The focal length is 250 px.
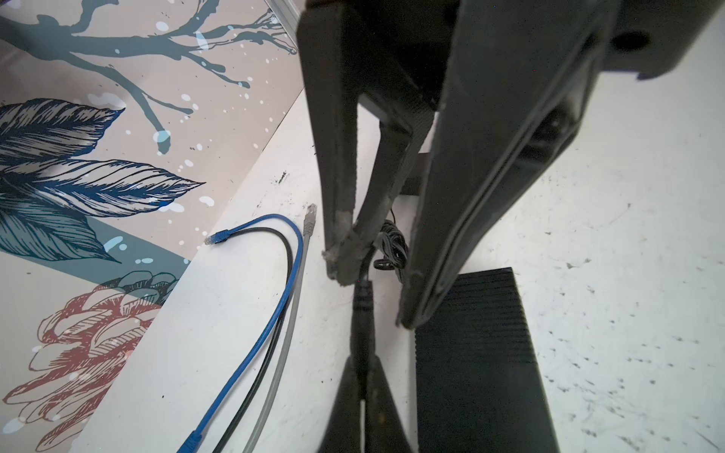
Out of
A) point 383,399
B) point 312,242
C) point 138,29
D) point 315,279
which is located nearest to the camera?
point 383,399

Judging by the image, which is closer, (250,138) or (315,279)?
(315,279)

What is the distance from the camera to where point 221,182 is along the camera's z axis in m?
0.556

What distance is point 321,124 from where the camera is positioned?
0.258 ft

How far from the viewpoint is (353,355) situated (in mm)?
84

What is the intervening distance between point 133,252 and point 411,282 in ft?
1.856

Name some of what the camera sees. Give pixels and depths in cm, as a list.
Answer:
- switch [474, 353]: 14.7 cm
- black plug [361, 310]: 8.2 cm

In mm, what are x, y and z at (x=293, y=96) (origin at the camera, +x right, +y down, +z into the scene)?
(-181, -311, 680)

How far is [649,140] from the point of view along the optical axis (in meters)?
0.179

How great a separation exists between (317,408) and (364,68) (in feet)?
0.750

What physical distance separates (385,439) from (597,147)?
0.244 metres

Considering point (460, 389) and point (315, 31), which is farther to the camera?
point (460, 389)

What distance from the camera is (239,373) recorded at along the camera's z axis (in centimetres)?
24.1

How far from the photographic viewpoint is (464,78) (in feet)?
0.163

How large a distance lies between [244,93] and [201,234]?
1.030 feet

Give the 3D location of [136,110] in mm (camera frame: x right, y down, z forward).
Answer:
(-397, -183, 448)

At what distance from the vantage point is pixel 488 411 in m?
0.131

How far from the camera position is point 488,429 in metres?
0.127
